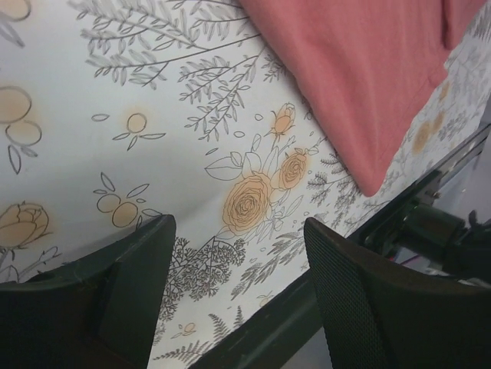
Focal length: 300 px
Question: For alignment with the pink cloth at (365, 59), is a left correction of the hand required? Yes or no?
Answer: no

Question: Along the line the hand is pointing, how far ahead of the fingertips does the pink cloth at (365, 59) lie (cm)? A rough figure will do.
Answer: Close to 11 centimeters.

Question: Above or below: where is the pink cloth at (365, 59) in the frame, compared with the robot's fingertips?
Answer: In the frame, the pink cloth at (365, 59) is above the robot's fingertips.

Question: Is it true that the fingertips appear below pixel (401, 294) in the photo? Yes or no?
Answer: No.

